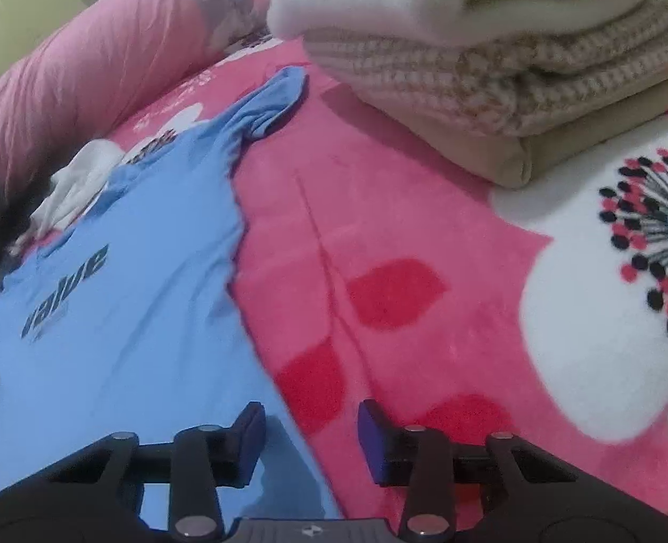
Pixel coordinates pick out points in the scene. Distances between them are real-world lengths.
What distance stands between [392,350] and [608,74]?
206 mm

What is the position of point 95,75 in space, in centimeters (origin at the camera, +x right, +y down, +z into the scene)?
(-44.6, -39.5, 60.0)

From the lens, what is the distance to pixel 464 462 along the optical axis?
3.23 inches

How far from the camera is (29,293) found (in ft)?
1.45

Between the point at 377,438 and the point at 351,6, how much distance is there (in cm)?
20.4

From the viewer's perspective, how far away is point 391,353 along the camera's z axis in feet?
0.59

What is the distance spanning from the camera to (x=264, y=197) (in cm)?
31.9

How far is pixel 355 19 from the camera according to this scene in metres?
0.19

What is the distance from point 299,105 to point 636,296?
387 mm

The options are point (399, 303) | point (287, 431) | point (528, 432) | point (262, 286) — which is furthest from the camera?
point (262, 286)

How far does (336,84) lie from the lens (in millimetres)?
435

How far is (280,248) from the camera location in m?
0.26

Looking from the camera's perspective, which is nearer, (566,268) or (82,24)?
(566,268)

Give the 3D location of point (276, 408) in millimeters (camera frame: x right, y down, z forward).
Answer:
(-26, 63, 175)

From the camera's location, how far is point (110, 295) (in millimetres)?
315

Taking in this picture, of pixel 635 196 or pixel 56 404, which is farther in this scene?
pixel 56 404

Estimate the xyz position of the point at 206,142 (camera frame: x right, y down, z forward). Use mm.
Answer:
(-143, -151, 425)

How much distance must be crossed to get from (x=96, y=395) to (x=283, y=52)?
60.8 cm

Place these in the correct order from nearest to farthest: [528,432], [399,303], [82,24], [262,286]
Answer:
[528,432] → [399,303] → [262,286] → [82,24]

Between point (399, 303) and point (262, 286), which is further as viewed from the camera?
point (262, 286)

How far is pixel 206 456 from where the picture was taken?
78 mm

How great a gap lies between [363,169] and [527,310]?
16.8 cm

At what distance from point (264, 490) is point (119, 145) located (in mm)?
714
